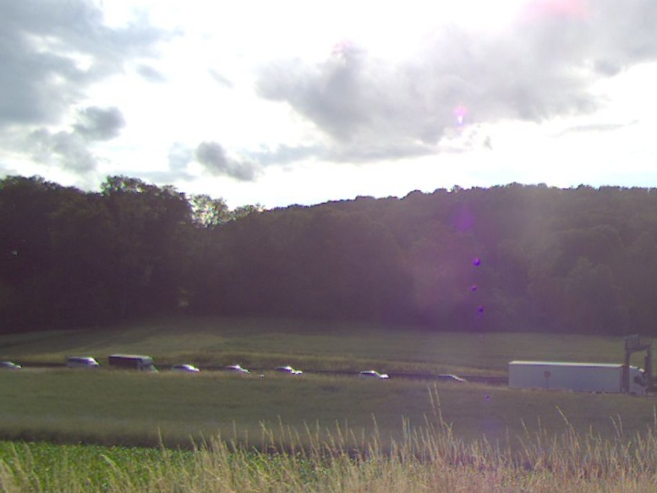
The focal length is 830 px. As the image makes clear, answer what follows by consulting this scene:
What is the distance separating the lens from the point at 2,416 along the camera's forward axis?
37103mm

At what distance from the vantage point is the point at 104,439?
111 feet

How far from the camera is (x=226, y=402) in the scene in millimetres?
69826

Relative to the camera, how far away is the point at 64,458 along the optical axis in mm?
26445

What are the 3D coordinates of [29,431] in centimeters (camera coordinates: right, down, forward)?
(-1179, 725, 3568)

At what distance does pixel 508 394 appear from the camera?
7532 centimetres

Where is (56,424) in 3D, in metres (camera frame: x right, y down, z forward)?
(-10.85, 7.10, 36.01)

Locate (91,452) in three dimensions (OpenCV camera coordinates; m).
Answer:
(-7.50, 6.47, 28.24)

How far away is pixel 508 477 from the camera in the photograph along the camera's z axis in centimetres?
620

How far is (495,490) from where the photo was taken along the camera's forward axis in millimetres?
6184

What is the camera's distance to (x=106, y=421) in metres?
35.0

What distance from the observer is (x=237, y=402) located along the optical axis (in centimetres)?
7045
